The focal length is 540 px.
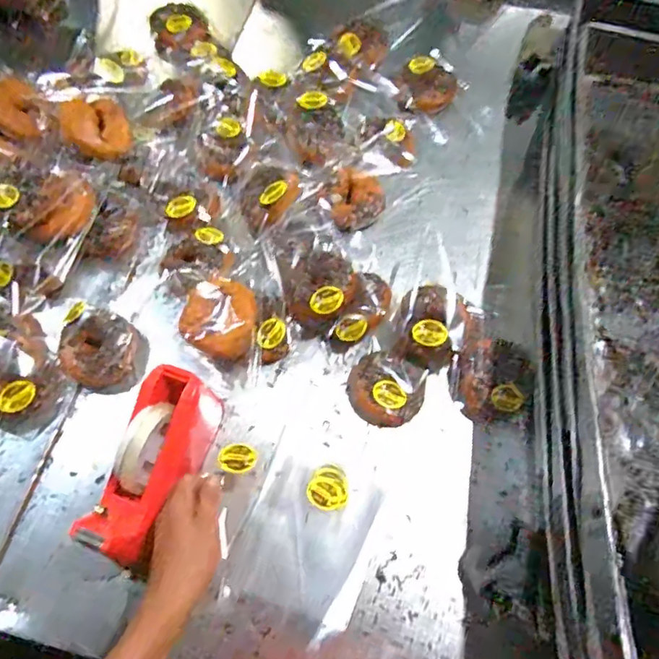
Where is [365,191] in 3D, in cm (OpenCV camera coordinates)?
(5.4, -20.4, 79.7)

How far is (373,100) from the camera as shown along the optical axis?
880 millimetres

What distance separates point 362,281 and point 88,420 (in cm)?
38.5

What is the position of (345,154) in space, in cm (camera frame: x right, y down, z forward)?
(2.4, -26.5, 82.1)

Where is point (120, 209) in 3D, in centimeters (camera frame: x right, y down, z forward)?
(-29.4, -16.9, 76.0)

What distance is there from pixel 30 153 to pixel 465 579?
0.774 m

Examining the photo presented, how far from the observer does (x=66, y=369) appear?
0.685m

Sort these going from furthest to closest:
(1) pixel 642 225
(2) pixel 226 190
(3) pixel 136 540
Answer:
(2) pixel 226 190, (1) pixel 642 225, (3) pixel 136 540

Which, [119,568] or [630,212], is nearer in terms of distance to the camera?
[119,568]

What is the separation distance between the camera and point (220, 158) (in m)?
0.830

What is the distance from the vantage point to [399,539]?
61.1 cm

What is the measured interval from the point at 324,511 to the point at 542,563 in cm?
23.7

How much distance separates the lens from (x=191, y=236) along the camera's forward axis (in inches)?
29.61

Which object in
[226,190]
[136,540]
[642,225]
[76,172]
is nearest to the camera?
[136,540]

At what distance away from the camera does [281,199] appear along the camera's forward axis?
0.732 m

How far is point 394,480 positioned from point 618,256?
0.376 meters

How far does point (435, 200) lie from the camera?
0.816 metres

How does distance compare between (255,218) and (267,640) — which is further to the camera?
(255,218)

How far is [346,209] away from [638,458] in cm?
47.9

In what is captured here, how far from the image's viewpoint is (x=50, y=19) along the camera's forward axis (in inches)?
41.12

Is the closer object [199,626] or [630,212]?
[199,626]

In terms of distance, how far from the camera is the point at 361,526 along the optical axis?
23.80 inches

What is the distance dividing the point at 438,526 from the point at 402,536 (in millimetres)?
43
